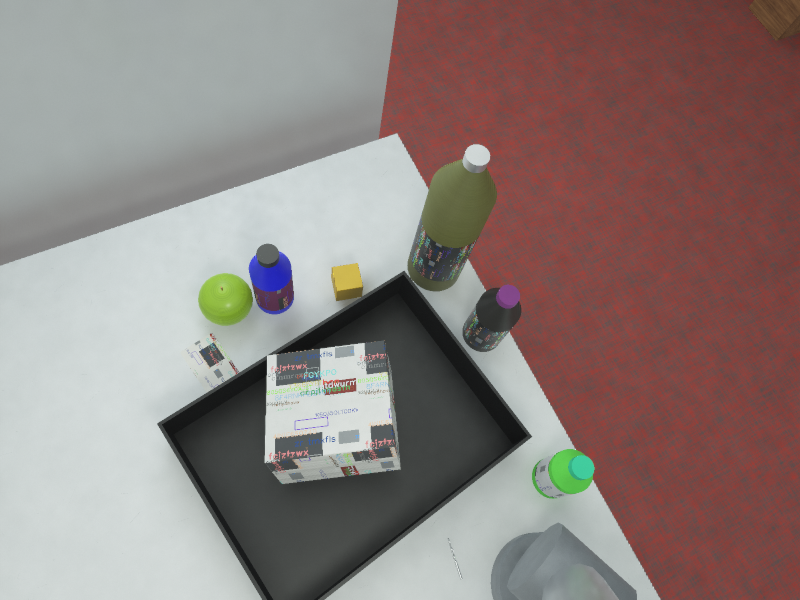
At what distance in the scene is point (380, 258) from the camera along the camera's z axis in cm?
102.4

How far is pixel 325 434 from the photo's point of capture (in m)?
0.775

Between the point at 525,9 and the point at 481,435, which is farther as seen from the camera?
the point at 525,9

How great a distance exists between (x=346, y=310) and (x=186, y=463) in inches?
11.59

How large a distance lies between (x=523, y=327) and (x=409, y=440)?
0.944m

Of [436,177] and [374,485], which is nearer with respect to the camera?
[436,177]

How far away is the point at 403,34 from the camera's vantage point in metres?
2.149

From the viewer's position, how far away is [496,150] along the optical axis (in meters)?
2.011

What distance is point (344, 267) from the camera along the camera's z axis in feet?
3.166

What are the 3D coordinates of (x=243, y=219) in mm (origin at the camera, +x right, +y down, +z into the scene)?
(-254, -131, 1021)

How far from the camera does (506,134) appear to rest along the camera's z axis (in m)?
2.039

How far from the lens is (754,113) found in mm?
2202

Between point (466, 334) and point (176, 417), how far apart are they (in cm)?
43.3

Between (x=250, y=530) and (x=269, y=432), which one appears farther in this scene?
(x=250, y=530)

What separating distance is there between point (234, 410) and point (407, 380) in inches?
10.06

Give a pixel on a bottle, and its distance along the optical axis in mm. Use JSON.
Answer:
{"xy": [452, 220], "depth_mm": 805}

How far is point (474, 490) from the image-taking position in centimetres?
90.2

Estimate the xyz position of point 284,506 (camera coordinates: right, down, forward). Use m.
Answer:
(-0.158, 0.283, 0.861)
